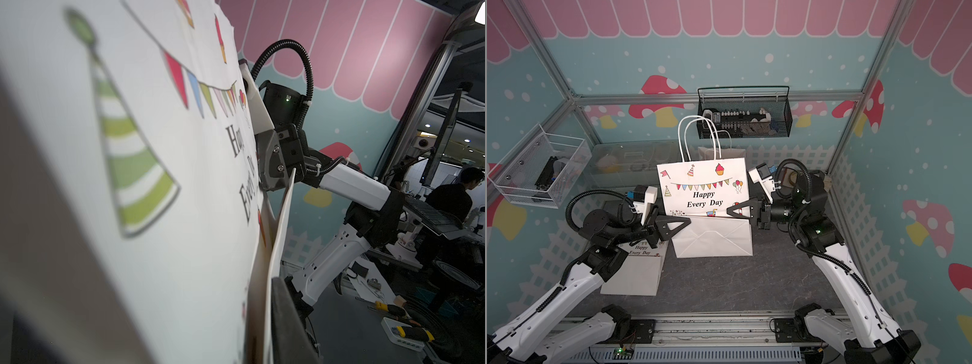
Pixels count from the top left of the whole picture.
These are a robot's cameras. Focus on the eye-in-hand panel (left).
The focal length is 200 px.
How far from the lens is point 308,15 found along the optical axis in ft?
1.917

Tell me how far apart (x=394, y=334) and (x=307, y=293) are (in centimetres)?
40.2

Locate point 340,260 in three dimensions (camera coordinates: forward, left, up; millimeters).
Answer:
(454, -224, -165)

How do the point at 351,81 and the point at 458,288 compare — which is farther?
the point at 458,288

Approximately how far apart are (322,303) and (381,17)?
2.803 ft

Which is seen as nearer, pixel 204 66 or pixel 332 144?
pixel 204 66

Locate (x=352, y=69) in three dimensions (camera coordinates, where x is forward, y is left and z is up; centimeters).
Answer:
(60.6, -34.5, 32.9)

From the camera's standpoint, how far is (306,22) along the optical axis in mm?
590

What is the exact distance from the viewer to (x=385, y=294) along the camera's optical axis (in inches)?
31.68

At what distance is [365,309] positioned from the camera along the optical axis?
0.711m

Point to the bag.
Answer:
[148, 189]

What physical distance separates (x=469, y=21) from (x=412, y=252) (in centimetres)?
105.0

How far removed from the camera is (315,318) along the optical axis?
611mm

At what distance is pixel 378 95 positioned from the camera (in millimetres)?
616

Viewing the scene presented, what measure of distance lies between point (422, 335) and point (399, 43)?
844 mm

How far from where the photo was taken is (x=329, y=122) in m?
0.655

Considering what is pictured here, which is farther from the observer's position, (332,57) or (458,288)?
(458,288)

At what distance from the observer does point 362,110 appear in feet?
2.079
